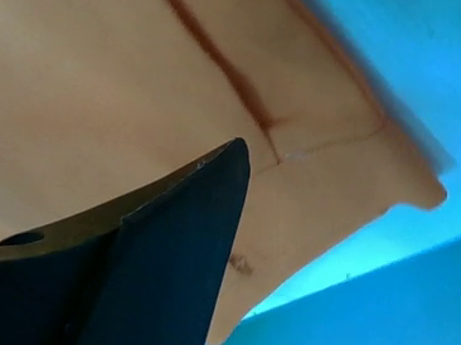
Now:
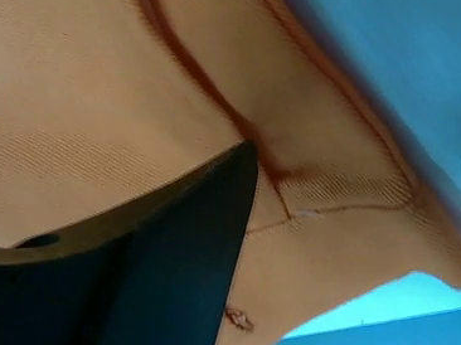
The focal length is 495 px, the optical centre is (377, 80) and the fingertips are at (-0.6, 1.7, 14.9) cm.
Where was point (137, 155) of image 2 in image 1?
[142, 112]
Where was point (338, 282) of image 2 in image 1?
[324, 223]
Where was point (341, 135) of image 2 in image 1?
[320, 77]
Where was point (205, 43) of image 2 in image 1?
[207, 4]
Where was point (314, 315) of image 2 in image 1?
[307, 260]
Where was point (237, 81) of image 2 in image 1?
[232, 36]
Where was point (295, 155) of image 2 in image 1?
[282, 103]
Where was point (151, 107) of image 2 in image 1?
[159, 67]
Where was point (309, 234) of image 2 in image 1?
[296, 174]
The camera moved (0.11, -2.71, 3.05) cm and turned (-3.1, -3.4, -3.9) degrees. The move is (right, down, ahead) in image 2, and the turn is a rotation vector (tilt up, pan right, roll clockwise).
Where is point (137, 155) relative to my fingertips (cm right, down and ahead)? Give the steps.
Match in image 1: (142, 112)
Lens distortion: small
Without the rotation = (142, 112) rotated by (3.1, 3.4, 3.9) degrees = (177, 70)
Shift in y = 70 − 155 = -85 px
Pixels from centre = 70 − 80 = -10 px
Depth = (focal length × move down − pixels from centre × move ahead) ÷ shift = (495 × (-2.71) − (-10) × 3.05) ÷ (-85) = (-1341.45 − (-30.5)) ÷ (-85) = -1310.95 ÷ (-85) = 15.4 cm
Right of the camera = (x − centre x) × depth ÷ focal length = (137 − 377) × 15.4 ÷ 495 = -7.5 cm
Down from the camera = (y − centre y) × depth ÷ focal length = (155 − 80) × 15.4 ÷ 495 = 2.3 cm
From the fingertips = (right, down, depth) − fingertips = (-7.5, 2.3, 15.4) − (-0.6, 1.7, 14.9) = (-6.9, 0.6, 0.5) cm
If I closed now, would that point be between the fingertips? no
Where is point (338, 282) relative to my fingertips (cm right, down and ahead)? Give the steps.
Match in image 1: (324, 223)
Lens distortion: small
Without the rotation = (324, 223) rotated by (3.1, 3.4, 3.9) degrees = (346, 191)
Shift in y = 191 − 282 = -91 px
Pixels from centre = 191 − 80 = 111 px
Depth = (focal length × move down − pixels from centre × move ahead) ÷ shift = (495 × (-2.71) − 111 × 3.05) ÷ (-91) = (-1341.45 − 338.55) ÷ (-91) = -1680 ÷ (-91) = 18.5 cm
Right of the camera = (x − centre x) × depth ÷ focal length = (338 − 377) × 18.5 ÷ 495 = -1.5 cm
Down from the camera = (y − centre y) × depth ÷ focal length = (282 − 80) × 18.5 ÷ 495 = 7.5 cm
From the fingertips = (right, down, depth) − fingertips = (-1.5, 7.5, 18.5) − (-0.6, 1.7, 14.9) = (-0.9, 5.8, 3.6) cm
If I closed now, would that point be between the fingertips? no
